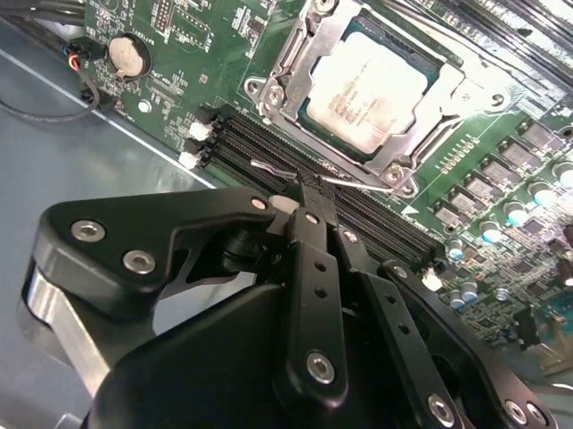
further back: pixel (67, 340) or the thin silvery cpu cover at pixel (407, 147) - The thin silvery cpu cover at pixel (407, 147).
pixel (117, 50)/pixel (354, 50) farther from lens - Pixel (117, 50).
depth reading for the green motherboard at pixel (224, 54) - 17 centimetres.
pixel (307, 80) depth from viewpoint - 16 centimetres.
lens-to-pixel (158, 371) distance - 6 centimetres.
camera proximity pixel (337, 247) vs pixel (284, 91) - Pixel (337, 247).
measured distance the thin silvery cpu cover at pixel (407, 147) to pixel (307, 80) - 6 centimetres.
